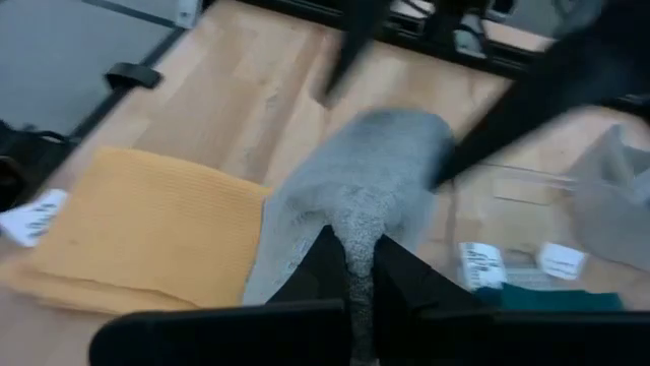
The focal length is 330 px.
- If I'm looking through this camera, how far away is the spot at (627, 77)? A rough figure will do. Tell me briefly.
- About 8 centimeters.
- What's the depth of the spot at (365, 48) in this frame? A rough figure will do. Tell me briefly.
- The spot at (365, 48) sits about 10 centimeters away.
- Could you tell me how far apart the spot at (462, 230) and the spot at (475, 242) really are? A rough figure will do. Tell me briefly.
- That's roughly 2 centimeters.
